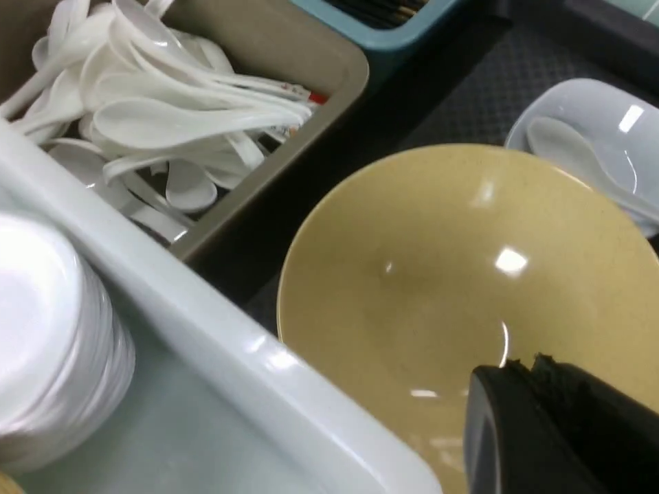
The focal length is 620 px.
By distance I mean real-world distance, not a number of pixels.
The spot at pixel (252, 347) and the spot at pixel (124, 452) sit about 17.7cm from each other.
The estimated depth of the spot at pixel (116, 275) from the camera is 34.2cm.
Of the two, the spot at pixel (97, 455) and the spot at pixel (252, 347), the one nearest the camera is the spot at pixel (252, 347).
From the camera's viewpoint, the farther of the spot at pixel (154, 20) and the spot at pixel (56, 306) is the spot at pixel (154, 20).
